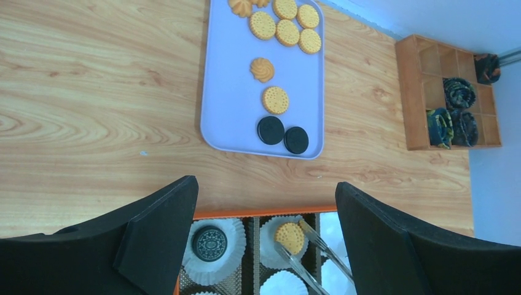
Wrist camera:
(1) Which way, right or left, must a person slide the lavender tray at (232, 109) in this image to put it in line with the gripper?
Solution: Right.
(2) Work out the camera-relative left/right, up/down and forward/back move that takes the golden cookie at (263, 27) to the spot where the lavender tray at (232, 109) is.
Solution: Left: 1.9 in, down: 5.6 in, back: 1.3 in.
